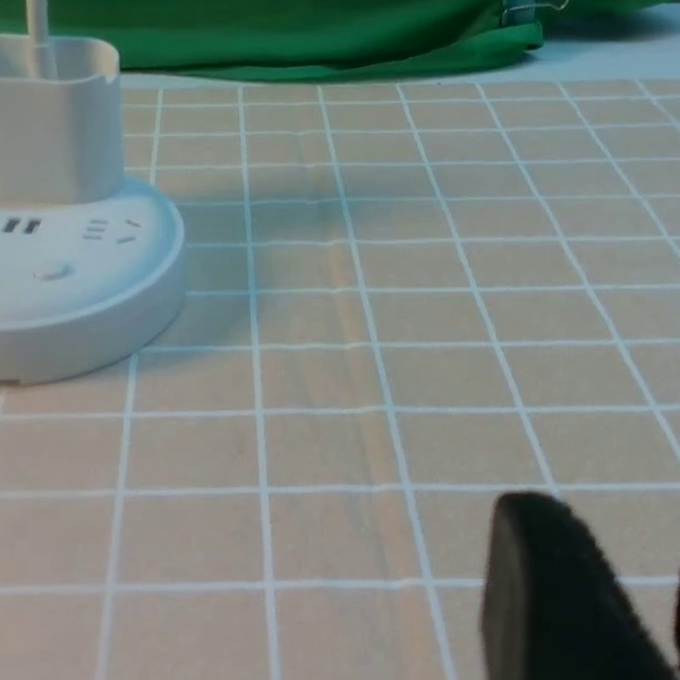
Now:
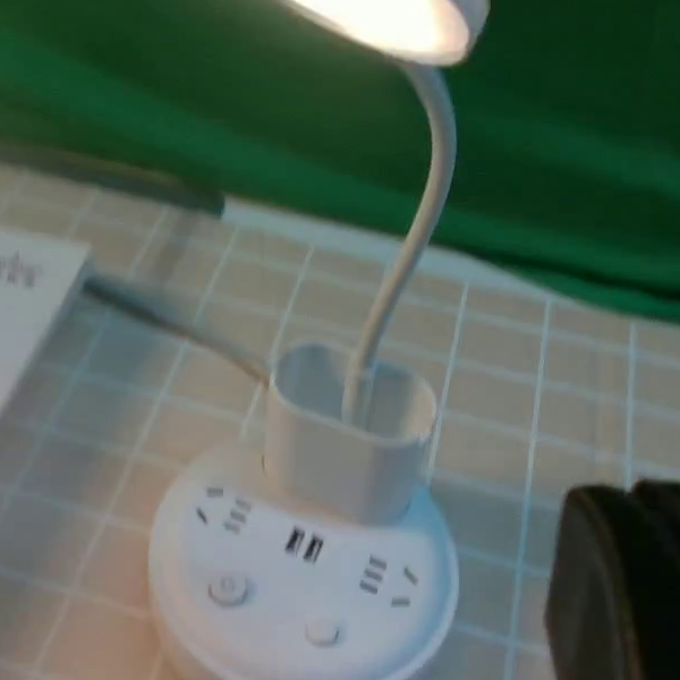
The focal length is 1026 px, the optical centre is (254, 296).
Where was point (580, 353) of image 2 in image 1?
[276, 110]
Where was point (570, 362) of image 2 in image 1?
[269, 117]
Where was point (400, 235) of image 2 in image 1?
hidden
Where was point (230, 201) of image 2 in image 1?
out of view
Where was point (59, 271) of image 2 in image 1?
out of view
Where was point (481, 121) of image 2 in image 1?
out of view
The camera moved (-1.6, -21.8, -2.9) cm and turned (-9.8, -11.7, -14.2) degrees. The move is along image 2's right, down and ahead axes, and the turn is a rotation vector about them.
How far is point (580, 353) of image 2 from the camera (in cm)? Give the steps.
In image 1: (276, 110)
Lens distortion: small
Corrected for the turn = (276, 110) rotated by (9.8, 11.7, 14.2) degrees = (566, -47)
Parallax in y = -47 - 353 = -400 px
Pixels from centre = -47 - 296 = -343 px
Depth = (focal length × move down - pixels from centre × move ahead) / parallax = (1026 × (-21.8) - (-343) × (-2.9)) / (-400) = (-22366.8 - 994.7) / (-400) = -23361.5 / (-400) = 58.4 cm
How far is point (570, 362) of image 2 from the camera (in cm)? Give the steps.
In image 1: (269, 117)
Lens distortion: small
Corrected for the turn = (269, 117) rotated by (9.8, 11.7, 14.2) degrees = (557, -41)
Parallax in y = -41 - 362 = -403 px
Pixels from centre = -41 - 296 = -337 px
Depth = (focal length × move down - pixels from centre × move ahead) / parallax = (1026 × (-21.8) - (-337) × (-2.9)) / (-403) = (-22366.8 - 977.3) / (-403) = -23344.1 / (-403) = 57.9 cm
